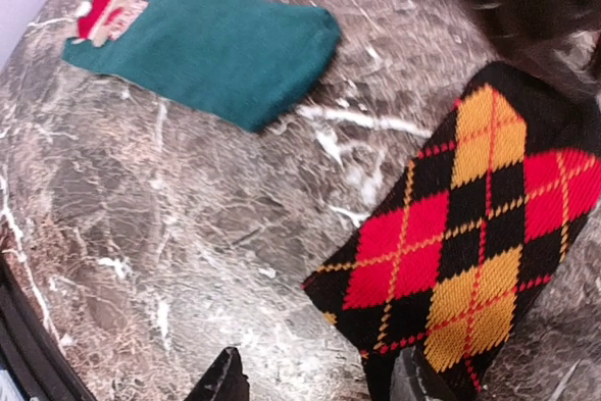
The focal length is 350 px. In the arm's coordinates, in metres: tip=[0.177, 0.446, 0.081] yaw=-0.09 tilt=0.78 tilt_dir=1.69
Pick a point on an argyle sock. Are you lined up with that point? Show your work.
Argyle sock: pixel (482, 217)
Where the gripper would land if lowered vertically: (349, 341)
Offset right in the picture ≈ 0.054 m
Offset up in the picture ≈ 0.047 m
Picture right, in the arm's axes = (cos(yaw), sin(yaw)) = (cos(-0.09), sin(-0.09)) = (0.996, -0.090)
Picture up, in the arm's axes = (-sin(yaw), cos(yaw)) = (0.090, 0.996)
Move = offset right × picture right + offset up × picture up = 0.054 × (0.996, -0.090) + 0.047 × (0.090, 0.996) = (0.058, 0.042) m
New position = tip + move = (0.177, 0.446) + (0.058, 0.042) = (0.235, 0.488) m
Length of the move = √(0.058² + 0.042²) = 0.072 m
Lined up (within 0.02 m)? 0.072 ≥ 0.02, so no
